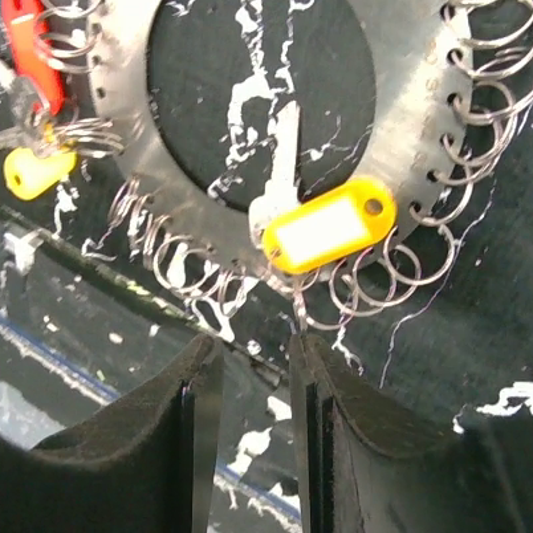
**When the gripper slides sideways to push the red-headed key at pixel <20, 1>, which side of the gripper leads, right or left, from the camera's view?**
Left.

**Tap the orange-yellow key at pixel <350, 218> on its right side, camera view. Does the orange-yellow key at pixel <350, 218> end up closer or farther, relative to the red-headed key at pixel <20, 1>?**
Closer.

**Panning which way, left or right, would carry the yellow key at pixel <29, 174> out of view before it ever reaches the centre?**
Right.

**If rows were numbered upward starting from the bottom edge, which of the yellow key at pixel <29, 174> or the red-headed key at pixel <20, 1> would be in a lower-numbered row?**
The yellow key.

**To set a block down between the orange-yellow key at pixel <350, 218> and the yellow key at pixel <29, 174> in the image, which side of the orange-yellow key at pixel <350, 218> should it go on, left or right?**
Left.

